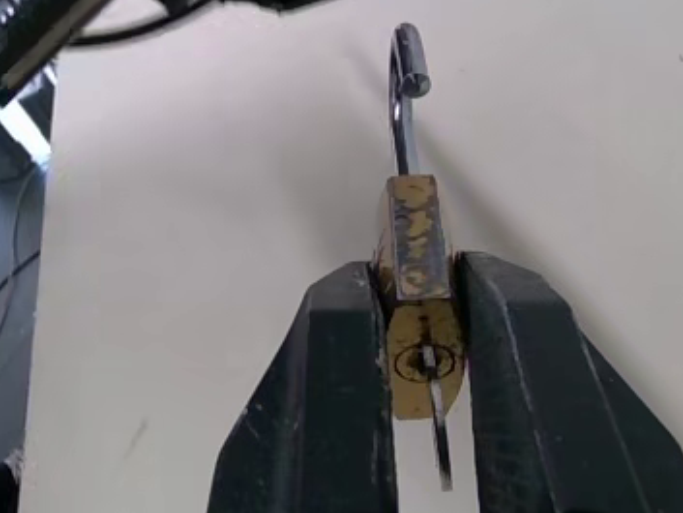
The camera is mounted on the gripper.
- am i right that the surface at x=401, y=204 is further from camera than the surface at x=20, y=24
a) Yes
b) No
- b) No
- Less than 7 in between the lens and the brass padlock at x=411, y=256?
a) Yes
b) No
- a) Yes
- Please identify which of the surface at x=558, y=407 and the surface at x=405, y=256 is nearest the camera.
a) the surface at x=405, y=256
b) the surface at x=558, y=407
- b) the surface at x=558, y=407
- Depth estimate for the surface at x=405, y=372, please.
a) 1.1 in
b) 2.0 in
c) 3.8 in
- c) 3.8 in
